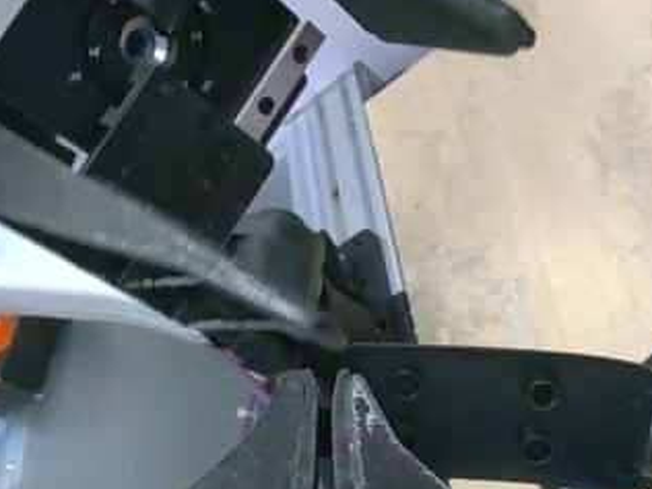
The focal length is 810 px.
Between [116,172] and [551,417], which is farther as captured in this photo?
[116,172]

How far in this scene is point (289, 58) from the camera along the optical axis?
0.844ft

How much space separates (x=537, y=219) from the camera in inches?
20.77

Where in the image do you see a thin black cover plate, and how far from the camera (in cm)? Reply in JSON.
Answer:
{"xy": [506, 413], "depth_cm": 14.4}

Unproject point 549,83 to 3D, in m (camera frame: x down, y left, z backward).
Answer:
(-0.113, -0.158, -0.578)

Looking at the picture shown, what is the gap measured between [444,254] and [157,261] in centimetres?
40.0

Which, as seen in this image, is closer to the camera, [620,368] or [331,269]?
[620,368]

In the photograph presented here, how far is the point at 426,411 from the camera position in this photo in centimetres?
14.6

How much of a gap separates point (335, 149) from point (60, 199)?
1.758 ft

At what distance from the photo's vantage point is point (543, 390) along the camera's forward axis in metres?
0.144

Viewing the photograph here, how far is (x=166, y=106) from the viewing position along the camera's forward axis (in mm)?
231

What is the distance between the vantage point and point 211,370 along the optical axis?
2.274 ft

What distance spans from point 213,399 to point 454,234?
0.250 m

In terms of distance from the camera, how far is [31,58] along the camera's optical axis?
223mm

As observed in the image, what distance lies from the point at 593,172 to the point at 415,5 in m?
0.343

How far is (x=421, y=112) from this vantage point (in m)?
0.665

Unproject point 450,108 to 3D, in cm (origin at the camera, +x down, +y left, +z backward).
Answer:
(-10.6, -9.8, -64.2)

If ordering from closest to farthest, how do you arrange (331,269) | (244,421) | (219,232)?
1. (219,232)
2. (331,269)
3. (244,421)
